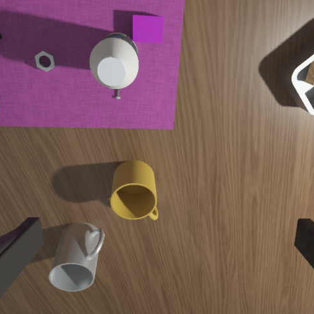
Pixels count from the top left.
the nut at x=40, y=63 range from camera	391 millimetres
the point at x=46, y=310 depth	702 millimetres
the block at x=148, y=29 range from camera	367 millimetres
